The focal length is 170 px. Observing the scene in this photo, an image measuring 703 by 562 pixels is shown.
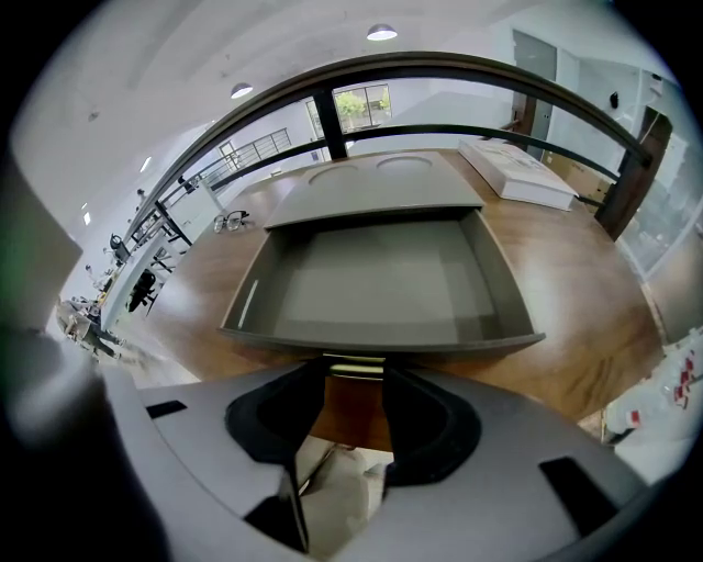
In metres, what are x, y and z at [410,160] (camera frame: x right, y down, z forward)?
(0.091, -0.186, 0.217)

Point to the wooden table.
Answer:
[571,318]

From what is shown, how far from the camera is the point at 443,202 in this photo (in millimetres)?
128

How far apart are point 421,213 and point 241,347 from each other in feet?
0.796

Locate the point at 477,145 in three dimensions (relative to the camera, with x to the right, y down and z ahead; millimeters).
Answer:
(300, -323, 272)

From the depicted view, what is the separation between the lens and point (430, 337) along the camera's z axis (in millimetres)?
108

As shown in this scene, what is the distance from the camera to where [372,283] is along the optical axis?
135 millimetres

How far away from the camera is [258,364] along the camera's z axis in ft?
0.460

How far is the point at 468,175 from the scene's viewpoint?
26.2 centimetres

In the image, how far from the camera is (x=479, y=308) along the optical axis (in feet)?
0.356

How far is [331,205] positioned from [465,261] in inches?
5.30

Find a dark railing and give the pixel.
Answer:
[439,77]

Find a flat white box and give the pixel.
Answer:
[516,170]

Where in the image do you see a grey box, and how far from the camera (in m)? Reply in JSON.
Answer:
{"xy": [374, 187], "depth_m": 0.156}

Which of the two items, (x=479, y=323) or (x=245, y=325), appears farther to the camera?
(x=245, y=325)

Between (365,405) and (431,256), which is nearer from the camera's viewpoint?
(365,405)

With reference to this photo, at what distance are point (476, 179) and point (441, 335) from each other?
0.328m

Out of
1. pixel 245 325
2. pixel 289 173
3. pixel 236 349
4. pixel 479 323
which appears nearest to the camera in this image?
pixel 479 323

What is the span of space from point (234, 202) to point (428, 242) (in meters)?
0.644

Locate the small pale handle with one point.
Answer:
(354, 369)

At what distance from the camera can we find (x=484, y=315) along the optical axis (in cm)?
10.5

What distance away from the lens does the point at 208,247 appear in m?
0.328
